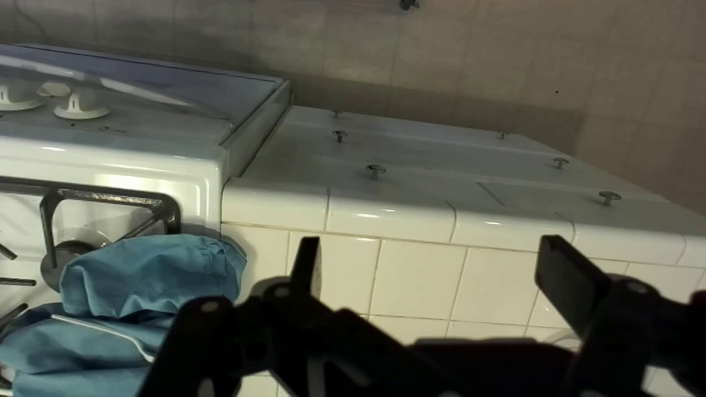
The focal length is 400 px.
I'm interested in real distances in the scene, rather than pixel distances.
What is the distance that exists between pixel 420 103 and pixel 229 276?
0.768 m

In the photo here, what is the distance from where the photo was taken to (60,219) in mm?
447

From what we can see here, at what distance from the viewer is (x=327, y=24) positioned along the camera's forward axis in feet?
3.261

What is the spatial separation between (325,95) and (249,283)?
26.45 inches

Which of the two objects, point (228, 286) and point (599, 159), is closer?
point (228, 286)

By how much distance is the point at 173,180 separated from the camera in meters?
0.437

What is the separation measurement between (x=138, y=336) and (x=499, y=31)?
1019 millimetres

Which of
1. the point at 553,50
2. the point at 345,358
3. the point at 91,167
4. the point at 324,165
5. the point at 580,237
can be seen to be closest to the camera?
the point at 345,358

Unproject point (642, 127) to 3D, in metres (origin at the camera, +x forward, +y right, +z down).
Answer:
(1.143, 0.809, -0.208)

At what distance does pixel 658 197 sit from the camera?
67.0 centimetres

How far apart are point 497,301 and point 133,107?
0.556m

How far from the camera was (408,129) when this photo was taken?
36.14 inches

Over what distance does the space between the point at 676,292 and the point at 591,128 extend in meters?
0.714

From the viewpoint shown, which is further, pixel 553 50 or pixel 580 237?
pixel 553 50

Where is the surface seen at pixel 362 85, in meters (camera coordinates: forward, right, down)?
(1.053, 0.017, -0.302)

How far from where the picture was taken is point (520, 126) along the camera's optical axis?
3.678 feet

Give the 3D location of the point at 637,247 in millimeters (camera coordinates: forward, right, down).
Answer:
(518, 360, 60)

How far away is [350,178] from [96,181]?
0.294 metres

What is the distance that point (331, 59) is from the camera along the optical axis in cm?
102.4

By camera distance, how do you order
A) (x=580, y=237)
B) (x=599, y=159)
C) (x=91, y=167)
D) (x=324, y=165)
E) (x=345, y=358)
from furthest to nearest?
(x=599, y=159)
(x=324, y=165)
(x=580, y=237)
(x=91, y=167)
(x=345, y=358)

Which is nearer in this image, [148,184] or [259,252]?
[148,184]

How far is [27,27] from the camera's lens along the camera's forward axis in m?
0.961

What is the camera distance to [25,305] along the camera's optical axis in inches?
18.24
